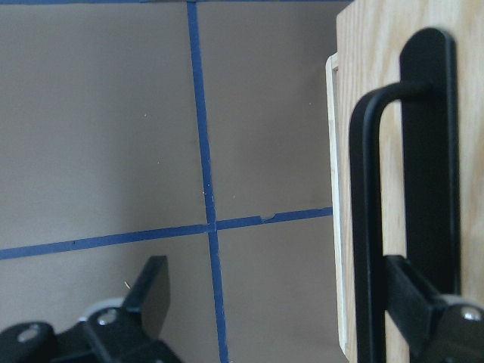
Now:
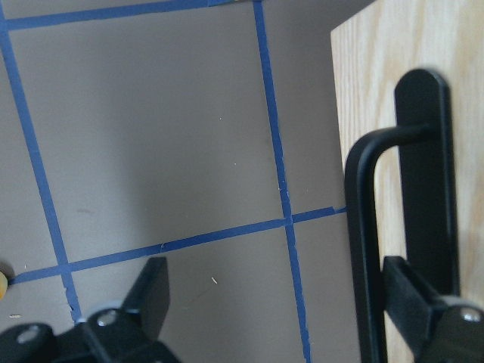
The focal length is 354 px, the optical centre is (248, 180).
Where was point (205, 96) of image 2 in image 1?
[130, 91]
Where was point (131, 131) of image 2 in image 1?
[49, 120]
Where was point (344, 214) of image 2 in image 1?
[272, 225]
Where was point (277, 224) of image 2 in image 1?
[199, 230]
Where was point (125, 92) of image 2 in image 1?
[46, 80]
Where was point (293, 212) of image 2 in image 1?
[217, 219]
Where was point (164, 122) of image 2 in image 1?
[85, 114]
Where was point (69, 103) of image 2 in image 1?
out of view
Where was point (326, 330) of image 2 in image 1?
[247, 348]
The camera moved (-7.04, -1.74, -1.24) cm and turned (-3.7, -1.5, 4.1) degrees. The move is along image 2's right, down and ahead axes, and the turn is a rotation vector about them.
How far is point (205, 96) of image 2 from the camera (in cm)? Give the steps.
Match in image 1: (130, 91)
Lens distortion: small
Corrected for the turn = (130, 91) rotated by (3.7, 1.5, -4.1) degrees = (131, 76)
Disparity in x = 131 - 205 = -74 px
Pixels from centre = 131 - 248 = -117 px
Depth = (focal length · move right - pixels from centre · move ahead) / disparity = (354 · (-7.04) - (-117) · (-1.24)) / (-74) = (-2492.16 - 145.08) / (-74) = -2637.24 / (-74) = 35.6 cm
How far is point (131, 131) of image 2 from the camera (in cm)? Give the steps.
Match in image 1: (49, 120)
Lens distortion: small
Corrected for the turn = (49, 120) rotated by (3.7, 1.5, -4.1) degrees = (54, 111)
Disparity in x = 54 - 131 = -77 px
Pixels from centre = 54 - 248 = -194 px
Depth = (focal length · move right - pixels from centre · move ahead) / disparity = (354 · (-7.04) - (-194) · (-1.24)) / (-77) = (-2492.16 - 240.56) / (-77) = -2732.72 / (-77) = 35.5 cm
